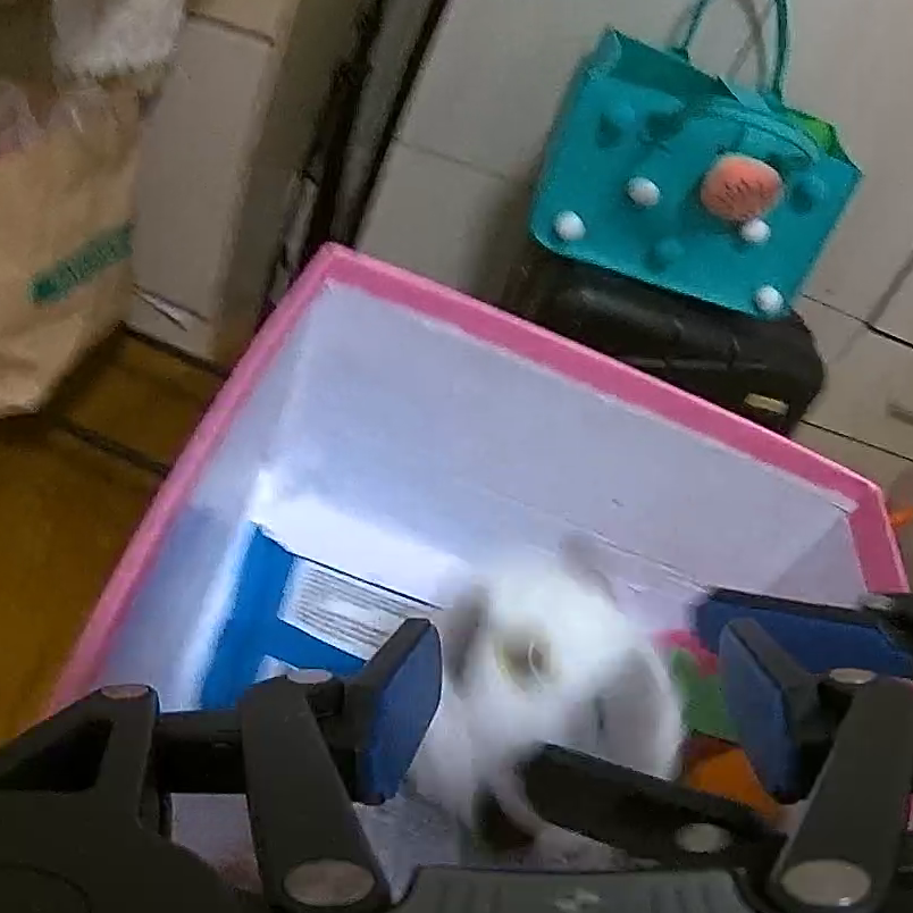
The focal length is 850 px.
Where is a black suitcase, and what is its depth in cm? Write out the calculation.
Pixel: (676, 340)
Edge pixels: (524, 255), (823, 389)
Apparent size = √((823 − 524)² + (389 − 255)²) = 328 px
True size ≈ 36.1 cm
Depth = focal length × true size ÷ apparent size = 850 × 36.1 ÷ 328 = 93.6 cm
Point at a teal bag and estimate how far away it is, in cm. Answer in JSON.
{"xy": [687, 204], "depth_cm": 79.7}
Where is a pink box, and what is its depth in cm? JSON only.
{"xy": [380, 278], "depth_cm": 25.1}
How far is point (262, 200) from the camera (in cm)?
112.2
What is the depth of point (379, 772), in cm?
10.5
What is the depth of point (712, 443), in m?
0.28
